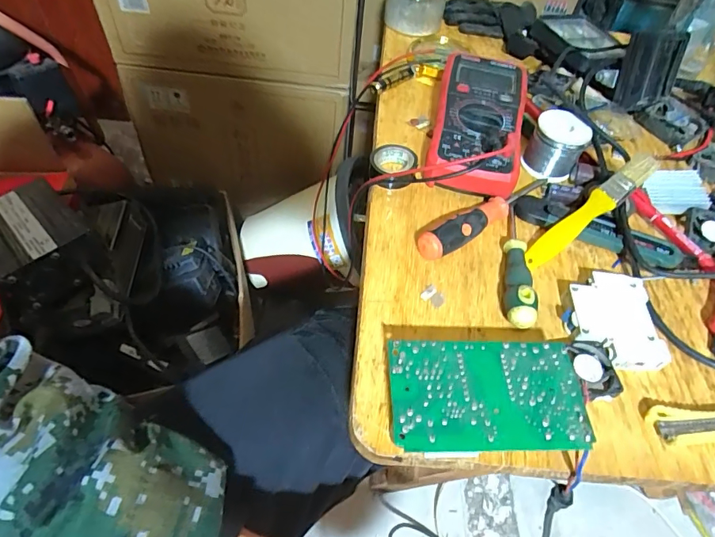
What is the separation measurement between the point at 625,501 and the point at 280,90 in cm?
90.0

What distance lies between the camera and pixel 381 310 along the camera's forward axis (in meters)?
0.348

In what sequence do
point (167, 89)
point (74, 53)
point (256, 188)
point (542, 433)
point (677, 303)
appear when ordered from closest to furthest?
point (542, 433), point (677, 303), point (167, 89), point (256, 188), point (74, 53)

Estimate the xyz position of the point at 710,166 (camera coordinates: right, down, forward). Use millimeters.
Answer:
(390, -113, 475)

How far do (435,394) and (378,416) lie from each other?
0.144 ft

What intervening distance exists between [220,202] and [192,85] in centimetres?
22.7

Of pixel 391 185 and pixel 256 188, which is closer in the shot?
pixel 391 185

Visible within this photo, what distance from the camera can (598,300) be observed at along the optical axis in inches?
13.73

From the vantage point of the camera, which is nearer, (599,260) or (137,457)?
(137,457)

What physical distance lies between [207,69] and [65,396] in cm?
57.0

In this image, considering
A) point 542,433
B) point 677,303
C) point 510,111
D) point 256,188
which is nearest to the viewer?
point 542,433

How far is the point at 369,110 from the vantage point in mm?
887

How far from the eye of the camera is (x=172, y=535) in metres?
0.271

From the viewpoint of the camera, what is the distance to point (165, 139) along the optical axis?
0.834 metres

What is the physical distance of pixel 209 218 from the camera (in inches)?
31.18

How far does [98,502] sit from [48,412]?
0.070 metres

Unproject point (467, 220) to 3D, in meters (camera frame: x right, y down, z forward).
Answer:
(0.093, -0.041, 0.375)

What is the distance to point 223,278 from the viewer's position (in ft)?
2.612

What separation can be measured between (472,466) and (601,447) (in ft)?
0.294

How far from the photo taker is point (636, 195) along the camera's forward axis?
411mm

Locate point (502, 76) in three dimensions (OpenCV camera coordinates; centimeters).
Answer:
(15.8, -20.9, 47.3)

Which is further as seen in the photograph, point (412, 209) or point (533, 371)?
point (412, 209)

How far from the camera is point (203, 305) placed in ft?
2.318
